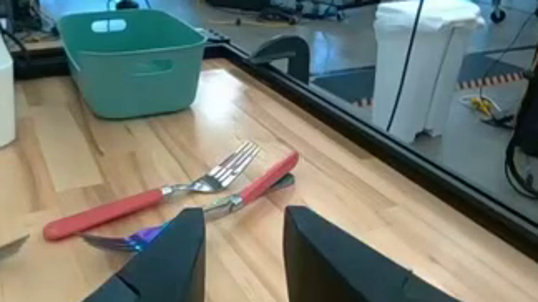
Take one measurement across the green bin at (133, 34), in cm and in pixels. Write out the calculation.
Actual size ≈ 13.8 cm
Edge pixels: (72, 68), (201, 57)
Size in the image = √((201 − 72)² + (68 − 57)²) = 129 px
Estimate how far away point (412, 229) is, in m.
0.406
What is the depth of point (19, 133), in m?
0.558
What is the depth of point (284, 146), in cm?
53.6
